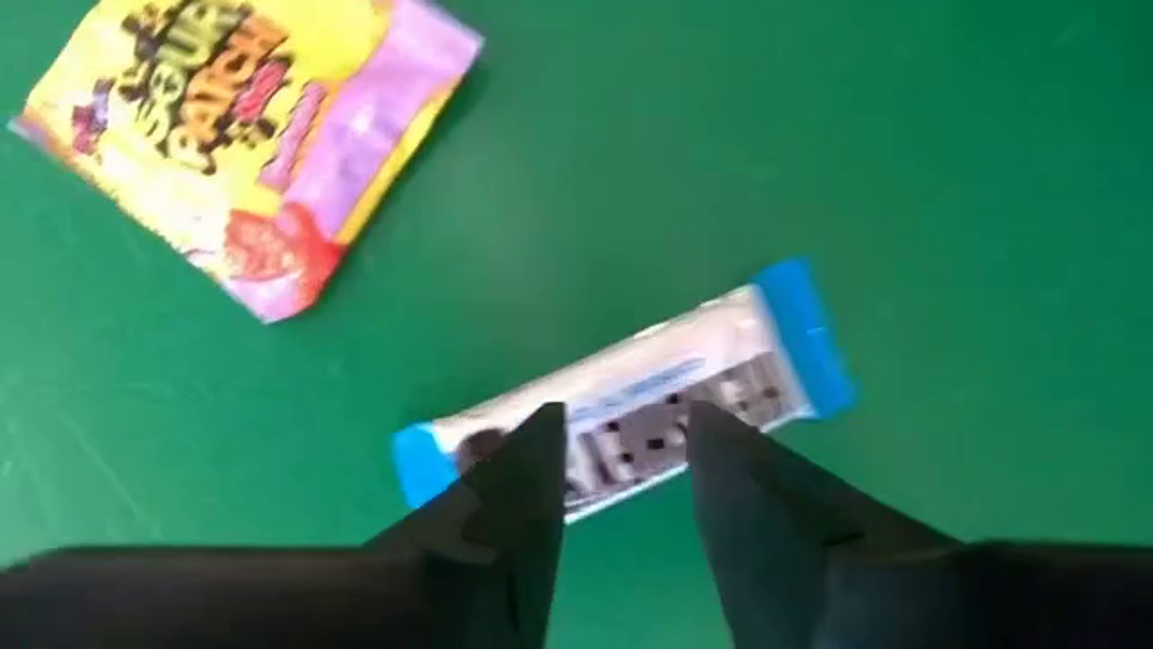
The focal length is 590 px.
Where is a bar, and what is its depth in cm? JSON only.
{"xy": [620, 413], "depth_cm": 12.0}
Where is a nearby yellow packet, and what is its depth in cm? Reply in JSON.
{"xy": [253, 134], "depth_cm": 12.8}
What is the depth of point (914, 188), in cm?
13.4
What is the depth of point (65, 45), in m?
0.134
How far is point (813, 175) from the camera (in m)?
0.135
